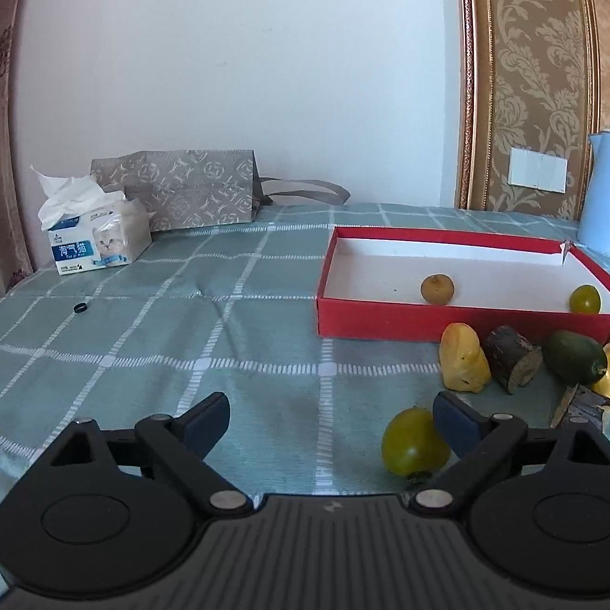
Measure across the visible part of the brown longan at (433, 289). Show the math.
Real size ≈ 3.0 cm
Edges: (420, 289), (454, 289)
Size in pixels = 454 - 420 = 34 px
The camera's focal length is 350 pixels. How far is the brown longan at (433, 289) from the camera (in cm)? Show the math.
Depth = focal length · real size / size in pixels = 350 · 3.0 / 34 = 30.9 cm
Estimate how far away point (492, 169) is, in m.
0.691
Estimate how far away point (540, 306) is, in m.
0.309
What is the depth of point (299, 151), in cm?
75.6
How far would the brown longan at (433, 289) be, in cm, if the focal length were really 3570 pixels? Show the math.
Depth = focal length · real size / size in pixels = 3570 · 3.0 / 34 = 315.0 cm
